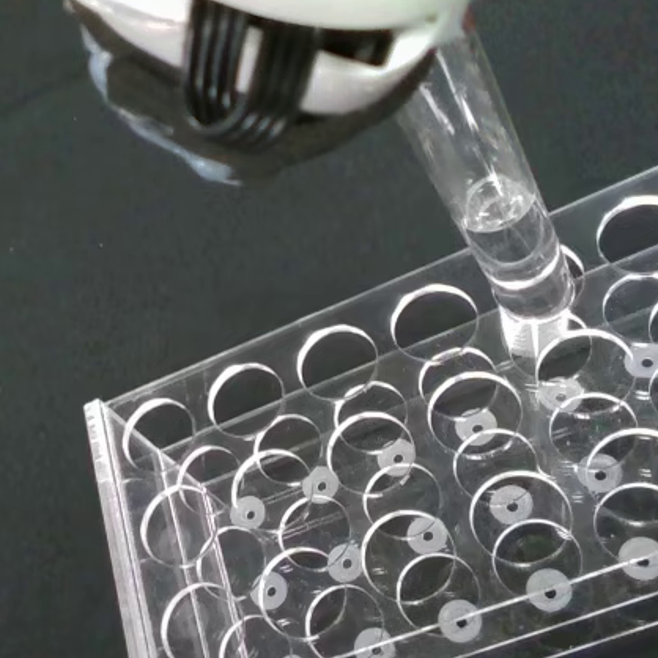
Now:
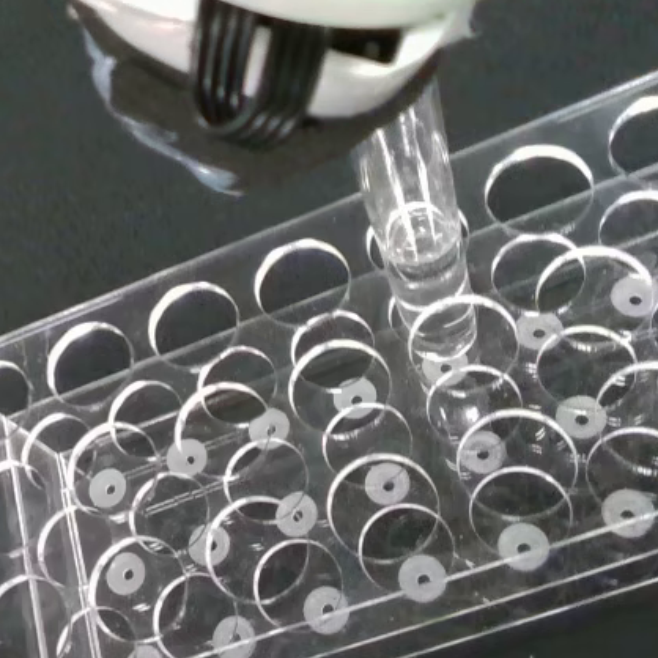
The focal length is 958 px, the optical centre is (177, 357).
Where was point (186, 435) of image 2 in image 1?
[325, 458]
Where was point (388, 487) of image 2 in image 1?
[512, 508]
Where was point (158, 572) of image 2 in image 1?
[302, 581]
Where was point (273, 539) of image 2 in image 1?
[408, 554]
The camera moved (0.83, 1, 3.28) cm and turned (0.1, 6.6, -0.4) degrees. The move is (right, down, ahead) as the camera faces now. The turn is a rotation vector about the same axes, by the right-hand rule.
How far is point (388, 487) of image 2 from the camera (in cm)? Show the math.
Match in image 1: (512, 508)
Lens distortion: small
Corrected for the turn = (512, 508) rotated by (-0.1, -6.6, 0.4) degrees = (391, 507)
Shift in y = 507 − 487 = 20 px
Pixels from centre = 507 − 357 = 150 px
Depth = (focal length × move down − pixels from centre × move ahead) ÷ shift = (958 × 1 − 150 × 3.28) ÷ 20 = (958 − 492) ÷ 20 = 466 ÷ 20 = 23.3 cm
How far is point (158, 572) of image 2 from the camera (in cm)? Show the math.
Match in image 1: (302, 581)
Lens distortion: small
Corrected for the turn = (302, 581) rotated by (-0.1, -6.6, 0.4) degrees = (189, 581)
Shift in x = 189 − 158 = 31 px
Pixels from centre = 189 − 177 = 12 px
Depth = (focal length × move right − pixels from centre × move ahead) ÷ shift = (958 × 0.83 − 12 × 3.28) ÷ 31 = (795.14 − 39.36) ÷ 31 = 755.78 ÷ 31 = 24.4 cm
